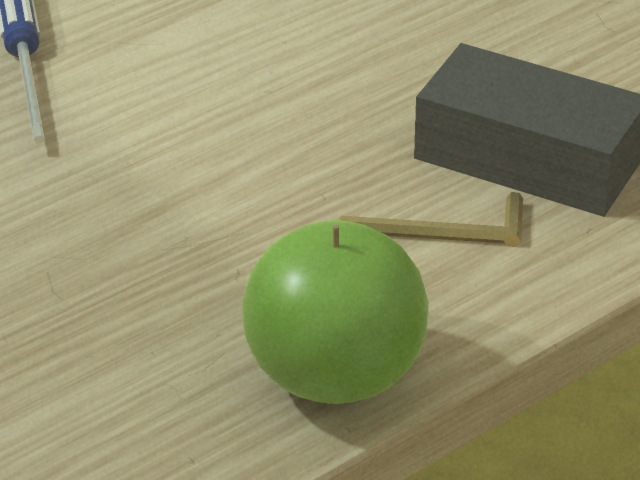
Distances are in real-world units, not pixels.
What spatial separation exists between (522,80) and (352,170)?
0.305 ft

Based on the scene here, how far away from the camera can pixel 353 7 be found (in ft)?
3.93

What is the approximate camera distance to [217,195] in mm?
1072

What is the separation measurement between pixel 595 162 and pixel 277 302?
20.0cm

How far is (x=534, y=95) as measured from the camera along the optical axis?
3.515ft

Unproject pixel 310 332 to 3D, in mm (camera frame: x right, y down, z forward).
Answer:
(-4, 38, 913)

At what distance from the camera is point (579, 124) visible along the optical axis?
105.3cm

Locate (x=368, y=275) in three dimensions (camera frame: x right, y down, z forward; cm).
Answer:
(2.0, 1.5, 91.9)

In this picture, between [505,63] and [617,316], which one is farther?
[505,63]

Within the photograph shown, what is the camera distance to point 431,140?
108.2 cm

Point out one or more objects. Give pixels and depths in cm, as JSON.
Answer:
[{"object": "block", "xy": [529, 128], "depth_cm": 105.1}]

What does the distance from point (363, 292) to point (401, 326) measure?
2.2cm

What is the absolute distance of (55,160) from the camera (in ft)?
3.59

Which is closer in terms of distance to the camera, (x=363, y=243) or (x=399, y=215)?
(x=363, y=243)

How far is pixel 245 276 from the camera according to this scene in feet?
3.36

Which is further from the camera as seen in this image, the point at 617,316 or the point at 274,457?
the point at 617,316

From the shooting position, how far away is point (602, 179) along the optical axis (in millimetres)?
1046
